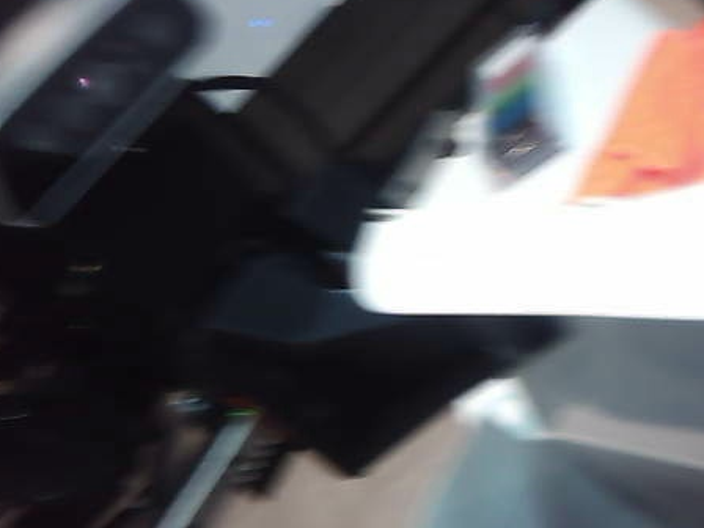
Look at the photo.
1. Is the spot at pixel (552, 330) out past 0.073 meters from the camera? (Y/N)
Y
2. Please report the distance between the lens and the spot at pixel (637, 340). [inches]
Its depth is about 4.8 inches.
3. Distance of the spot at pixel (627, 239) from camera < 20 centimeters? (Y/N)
Y
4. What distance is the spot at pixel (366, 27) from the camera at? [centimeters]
Roughly 265.0 centimeters.
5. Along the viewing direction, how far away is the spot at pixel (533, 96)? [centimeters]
68.0 centimeters.
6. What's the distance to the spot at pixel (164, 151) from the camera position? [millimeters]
I'd say 201 millimeters.
